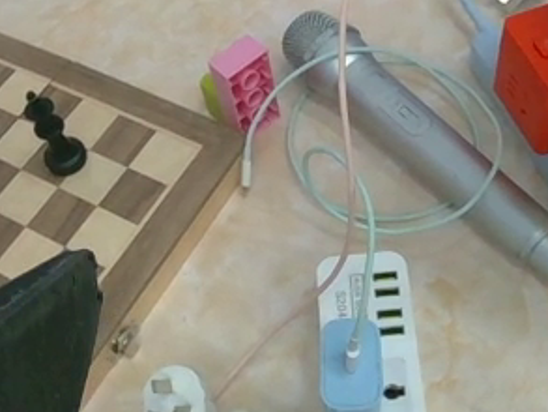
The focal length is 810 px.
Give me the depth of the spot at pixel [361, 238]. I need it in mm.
480
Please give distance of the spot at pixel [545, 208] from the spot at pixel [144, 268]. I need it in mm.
235
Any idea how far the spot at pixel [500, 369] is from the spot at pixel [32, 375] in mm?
348
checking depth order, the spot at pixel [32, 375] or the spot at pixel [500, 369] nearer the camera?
spot at pixel [32, 375]
